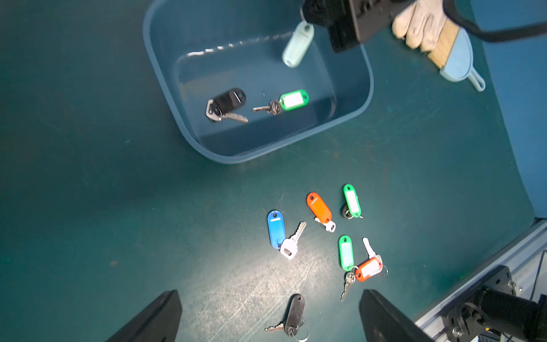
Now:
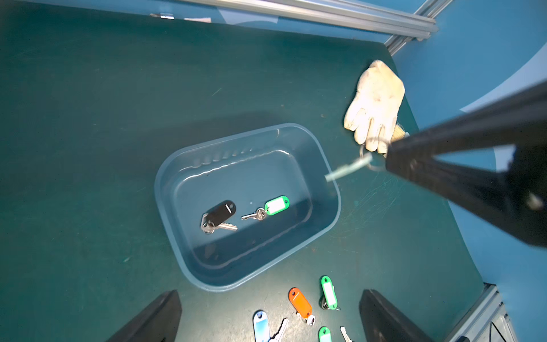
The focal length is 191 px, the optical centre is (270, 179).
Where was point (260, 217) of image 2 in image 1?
[274, 111]
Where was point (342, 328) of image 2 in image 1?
[364, 239]
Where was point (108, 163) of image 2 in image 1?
[94, 32]
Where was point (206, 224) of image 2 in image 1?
[212, 111]
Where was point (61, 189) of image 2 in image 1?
[45, 57]
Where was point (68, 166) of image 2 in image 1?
[49, 31]
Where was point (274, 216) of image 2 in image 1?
[290, 112]
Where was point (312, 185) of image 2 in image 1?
[337, 79]
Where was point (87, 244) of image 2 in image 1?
[83, 120]
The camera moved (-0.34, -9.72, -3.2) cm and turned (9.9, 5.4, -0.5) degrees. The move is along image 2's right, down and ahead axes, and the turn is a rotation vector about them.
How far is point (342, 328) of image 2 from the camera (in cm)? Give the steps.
In image 1: (364, 239)
Lens distortion: small, but non-square pixels can throw off triangulation
Depth by eye ≈ 32.4 cm
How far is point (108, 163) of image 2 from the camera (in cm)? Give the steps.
In image 1: (94, 32)
Lens distortion: small, but non-square pixels can throw off triangulation
Depth by eye ≈ 24.8 cm
